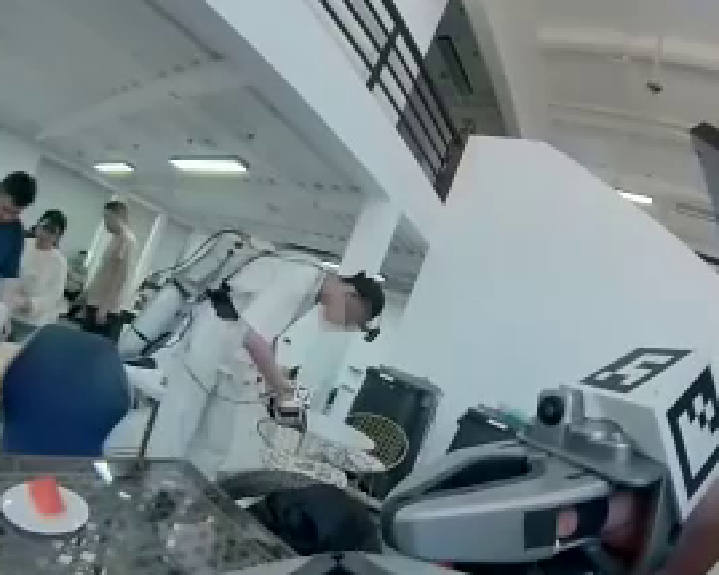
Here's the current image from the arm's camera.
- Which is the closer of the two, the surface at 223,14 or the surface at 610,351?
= surface at 223,14
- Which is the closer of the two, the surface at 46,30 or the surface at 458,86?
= surface at 46,30
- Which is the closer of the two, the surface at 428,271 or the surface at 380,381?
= surface at 380,381
